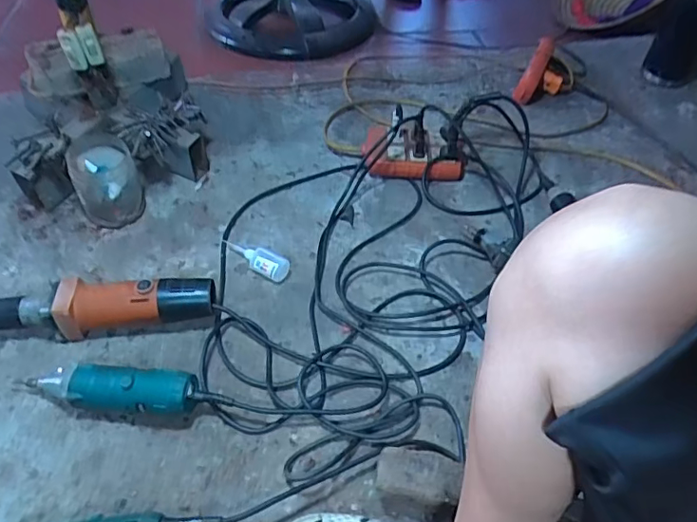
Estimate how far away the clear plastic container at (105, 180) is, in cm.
86.4
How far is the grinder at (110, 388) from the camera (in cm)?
64.0
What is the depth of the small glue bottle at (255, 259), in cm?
81.8
